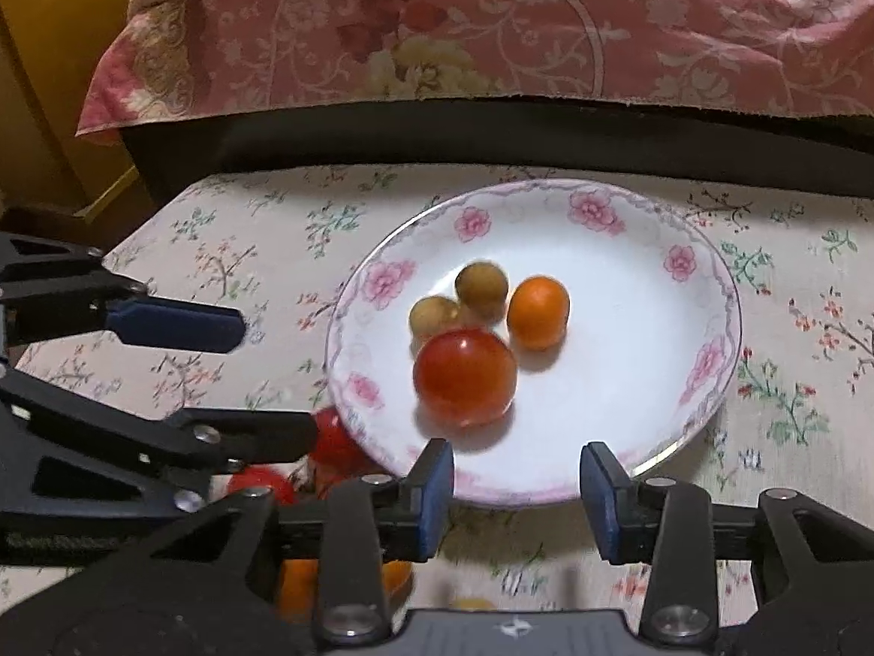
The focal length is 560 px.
**What distance is there between the bed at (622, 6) and the plate at (660, 404), in inches? Just the number.**
8.3

**Which lies at the greater depth: the plate or the bed?**
bed

**Tell me the distance from the viewpoint to the big tomato. I need it in inches. Just the number.**
8.2

**Edge to edge, how wide is the orange, in inches? Just the number.**
1.1

**For this image, determine the depth of the orange. I need it in inches. Just the number.**
9.3

